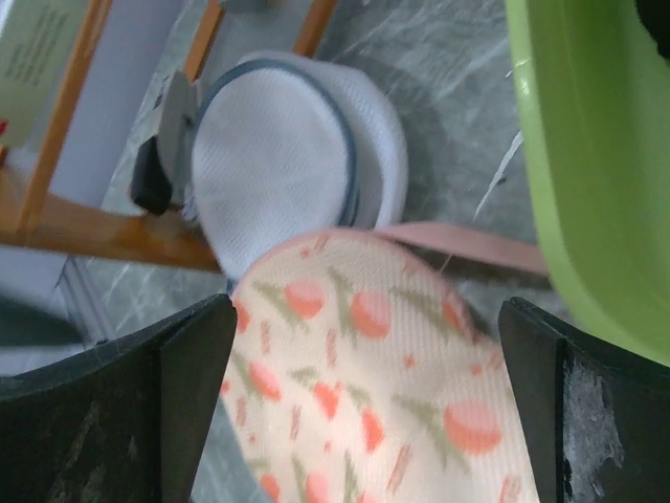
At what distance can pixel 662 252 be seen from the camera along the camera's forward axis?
189 millimetres

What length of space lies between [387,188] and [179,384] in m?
0.185

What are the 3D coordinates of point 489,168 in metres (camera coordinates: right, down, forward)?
(0.090, -0.049, 0.256)

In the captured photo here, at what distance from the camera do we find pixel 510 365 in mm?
132

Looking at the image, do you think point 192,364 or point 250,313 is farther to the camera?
point 250,313

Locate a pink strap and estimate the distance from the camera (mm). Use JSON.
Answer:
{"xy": [466, 244], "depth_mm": 240}

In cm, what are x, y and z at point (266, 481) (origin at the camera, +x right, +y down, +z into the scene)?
(-4.2, 14.4, 29.0)

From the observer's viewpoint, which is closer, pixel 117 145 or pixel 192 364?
pixel 192 364

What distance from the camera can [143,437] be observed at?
98 millimetres

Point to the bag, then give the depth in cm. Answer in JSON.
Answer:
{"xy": [372, 389], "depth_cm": 22.9}

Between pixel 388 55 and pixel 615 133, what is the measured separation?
18.0cm

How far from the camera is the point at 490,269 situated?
0.805ft

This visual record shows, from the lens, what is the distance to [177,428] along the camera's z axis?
0.112 meters

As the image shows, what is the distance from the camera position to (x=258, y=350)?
11.44 inches

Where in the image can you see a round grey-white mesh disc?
(278, 169)

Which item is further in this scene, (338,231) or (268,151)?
(268,151)

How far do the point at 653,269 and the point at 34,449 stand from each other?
0.715 feet

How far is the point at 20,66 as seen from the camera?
0.962 feet

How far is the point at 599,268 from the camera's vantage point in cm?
15.1

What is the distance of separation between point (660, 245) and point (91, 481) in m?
0.220
